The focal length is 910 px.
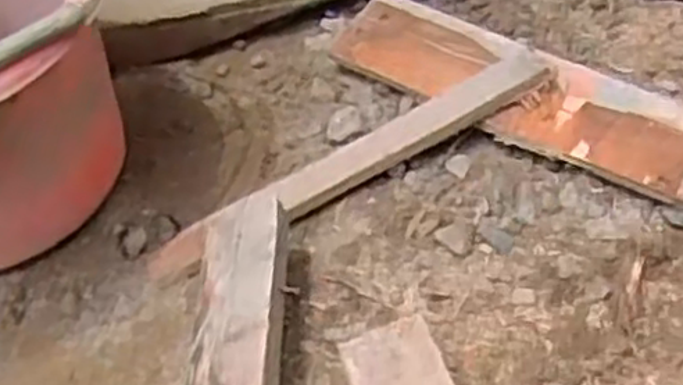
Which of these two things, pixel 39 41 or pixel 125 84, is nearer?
pixel 39 41

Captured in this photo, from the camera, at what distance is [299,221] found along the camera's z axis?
74.6 cm

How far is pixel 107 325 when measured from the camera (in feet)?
2.444

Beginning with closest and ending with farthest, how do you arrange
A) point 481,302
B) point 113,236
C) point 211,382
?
point 211,382, point 481,302, point 113,236

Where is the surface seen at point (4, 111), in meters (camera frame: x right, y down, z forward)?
(-0.200, -0.051, 0.606)

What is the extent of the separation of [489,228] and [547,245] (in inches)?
1.86

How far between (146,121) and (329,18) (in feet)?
0.627

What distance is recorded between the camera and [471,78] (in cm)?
77.2

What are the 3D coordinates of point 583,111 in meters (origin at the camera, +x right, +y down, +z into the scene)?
(0.198, -0.065, 0.731)

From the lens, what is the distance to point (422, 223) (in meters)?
0.721

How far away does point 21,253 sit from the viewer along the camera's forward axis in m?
0.759

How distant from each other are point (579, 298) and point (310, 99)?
309mm

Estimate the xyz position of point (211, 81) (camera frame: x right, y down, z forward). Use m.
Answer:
(-0.116, -0.104, 0.878)

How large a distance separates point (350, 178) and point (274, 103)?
0.138 metres

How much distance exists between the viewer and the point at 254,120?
0.830 metres

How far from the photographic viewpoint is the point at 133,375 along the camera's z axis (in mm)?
719

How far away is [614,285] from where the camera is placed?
662 mm

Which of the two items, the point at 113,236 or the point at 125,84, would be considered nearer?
the point at 113,236

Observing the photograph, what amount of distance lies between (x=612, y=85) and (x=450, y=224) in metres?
0.189

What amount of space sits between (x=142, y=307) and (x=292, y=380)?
142mm

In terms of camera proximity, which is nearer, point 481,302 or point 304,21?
point 481,302

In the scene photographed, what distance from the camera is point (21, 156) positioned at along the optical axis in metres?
0.638

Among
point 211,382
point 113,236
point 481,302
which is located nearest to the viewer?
point 211,382
